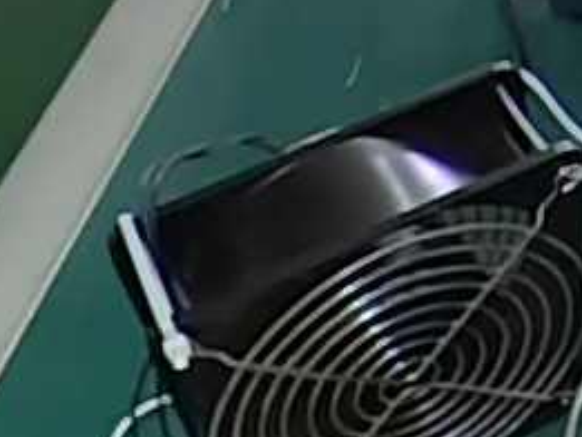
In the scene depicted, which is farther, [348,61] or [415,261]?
[348,61]

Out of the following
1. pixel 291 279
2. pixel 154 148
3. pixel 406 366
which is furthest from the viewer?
pixel 154 148

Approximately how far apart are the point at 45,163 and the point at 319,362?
0.210 metres

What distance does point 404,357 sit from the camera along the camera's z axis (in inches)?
13.90

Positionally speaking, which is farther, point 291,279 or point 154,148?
point 154,148

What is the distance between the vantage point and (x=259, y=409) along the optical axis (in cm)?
34.1

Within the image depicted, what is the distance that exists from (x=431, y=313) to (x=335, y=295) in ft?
0.110

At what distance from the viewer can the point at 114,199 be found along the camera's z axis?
1.631 feet

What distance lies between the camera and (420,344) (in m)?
0.352

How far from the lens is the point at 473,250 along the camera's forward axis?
1.098 ft

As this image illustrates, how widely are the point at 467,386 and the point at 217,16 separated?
0.240 meters

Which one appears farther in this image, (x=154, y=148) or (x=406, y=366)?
(x=154, y=148)

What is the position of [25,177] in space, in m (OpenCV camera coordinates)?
(-0.100, -0.016, 0.511)

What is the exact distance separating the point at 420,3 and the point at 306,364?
24.5 cm

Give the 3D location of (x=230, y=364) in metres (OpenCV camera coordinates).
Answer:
(-0.015, 0.036, 0.326)

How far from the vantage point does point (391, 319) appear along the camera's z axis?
34.0cm

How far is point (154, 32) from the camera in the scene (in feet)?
1.832

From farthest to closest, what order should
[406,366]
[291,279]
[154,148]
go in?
[154,148] → [406,366] → [291,279]

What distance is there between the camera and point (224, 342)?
323mm

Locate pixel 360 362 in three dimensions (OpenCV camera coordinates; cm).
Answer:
(1.8, 3.8, 34.6)

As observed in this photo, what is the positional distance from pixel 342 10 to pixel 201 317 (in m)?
0.265

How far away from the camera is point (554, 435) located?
15.98 inches
